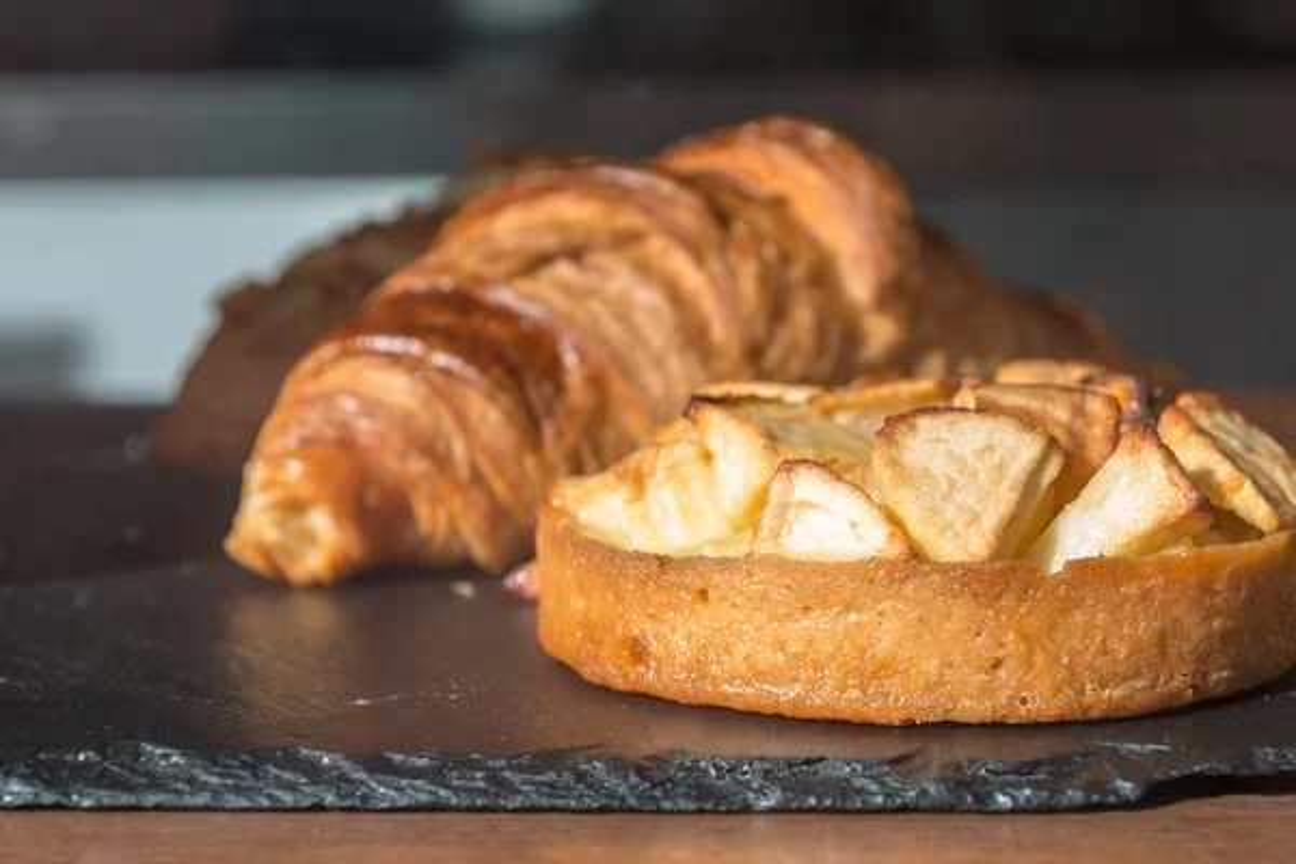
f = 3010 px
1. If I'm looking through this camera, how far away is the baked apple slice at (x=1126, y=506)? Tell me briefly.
Around 39.1 centimeters.
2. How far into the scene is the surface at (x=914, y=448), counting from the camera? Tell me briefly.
39.2 centimeters or so.
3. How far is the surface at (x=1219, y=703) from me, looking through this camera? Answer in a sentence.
The surface at (x=1219, y=703) sits about 39.8 centimeters away.
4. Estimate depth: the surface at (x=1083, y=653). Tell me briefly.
38.7 centimeters, roughly.
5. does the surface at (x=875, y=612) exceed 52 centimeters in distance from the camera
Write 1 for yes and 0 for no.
0
